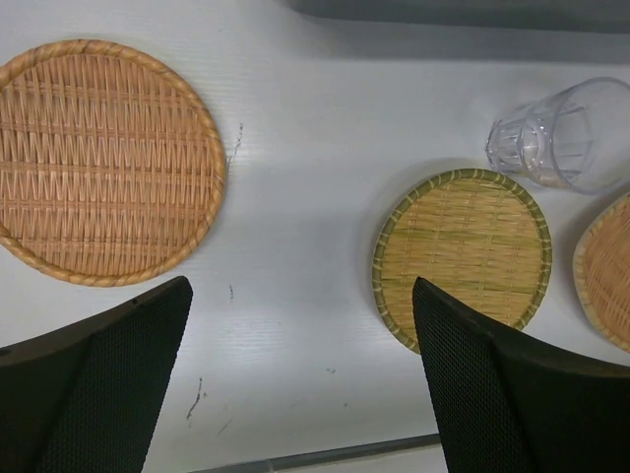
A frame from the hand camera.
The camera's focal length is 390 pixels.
Camera-to-point at (82, 110) range?
(A) 28cm (B) 13cm (C) 19cm
(A) 28cm
Need depth of the point at (381, 186) from the camera.
(A) 17cm (B) 34cm (C) 8cm
(B) 34cm
Depth estimate for the point at (452, 106), please.
(A) 19cm (B) 34cm (C) 10cm
(B) 34cm
I'd like the distance from the camera to the point at (420, 142).
(A) 65cm (B) 34cm
(B) 34cm
I need to know: is the point at (359, 18) over 14cm from the camera?
(A) Yes (B) No
(A) Yes
Estimate the distance that separates the point at (381, 186) and the point at (82, 110).
(A) 16cm (B) 10cm (C) 24cm (D) 37cm
(C) 24cm
Need depth of the point at (429, 126) from the camera.
(A) 49cm (B) 71cm (C) 34cm (D) 24cm
(C) 34cm
Estimate depth: the point at (537, 84).
(A) 35cm (B) 127cm (C) 67cm
(A) 35cm
